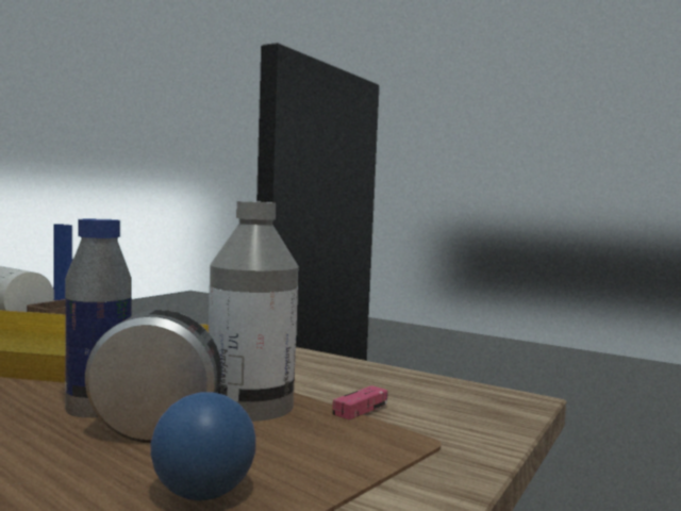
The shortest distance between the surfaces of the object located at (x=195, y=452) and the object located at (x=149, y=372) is 3.5 cm.
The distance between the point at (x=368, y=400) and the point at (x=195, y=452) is 19.5 cm.
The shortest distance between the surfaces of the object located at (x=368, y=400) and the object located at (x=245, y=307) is 3.3 cm.
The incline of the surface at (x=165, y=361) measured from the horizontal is 90°.
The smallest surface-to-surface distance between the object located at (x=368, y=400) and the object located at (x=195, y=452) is 11.9 cm.
